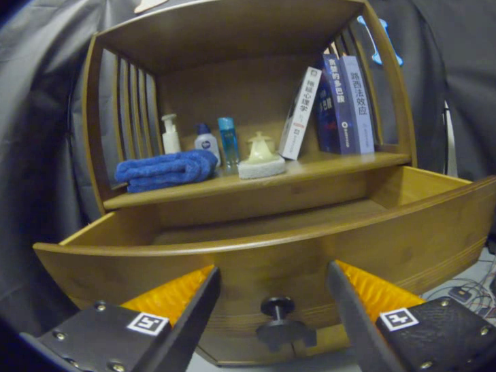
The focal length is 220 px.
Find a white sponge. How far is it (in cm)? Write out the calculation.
Position in the image: (265, 169)
Edge pixels: (238, 171), (284, 164)
Size in pixels = √((284 − 238)² + (171 − 164)²) = 47 px
Actual size ≈ 6.9 cm
Depth = focal length × actual size ÷ size in pixels = 220 × 6.9 ÷ 47 = 32.3 cm
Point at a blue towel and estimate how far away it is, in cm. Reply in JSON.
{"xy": [164, 171], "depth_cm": 34.3}
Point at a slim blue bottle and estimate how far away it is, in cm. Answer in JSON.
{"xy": [225, 122], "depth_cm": 53.4}
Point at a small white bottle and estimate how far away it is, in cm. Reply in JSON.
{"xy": [207, 142], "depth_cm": 55.8}
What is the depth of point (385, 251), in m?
0.155
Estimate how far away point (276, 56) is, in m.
0.593
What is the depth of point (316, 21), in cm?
38.0
